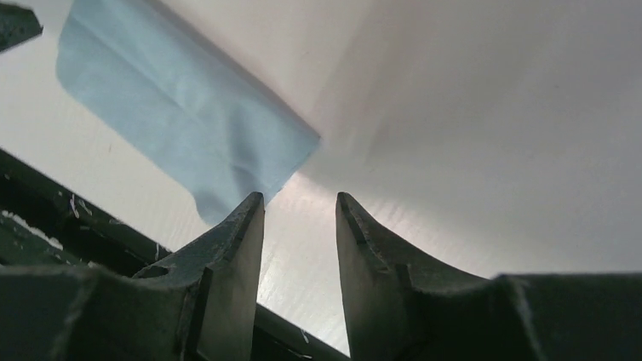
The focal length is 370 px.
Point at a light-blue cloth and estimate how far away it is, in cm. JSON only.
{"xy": [226, 140], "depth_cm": 17.7}
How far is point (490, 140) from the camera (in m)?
0.146
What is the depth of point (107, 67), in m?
0.182
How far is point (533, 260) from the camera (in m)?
0.155
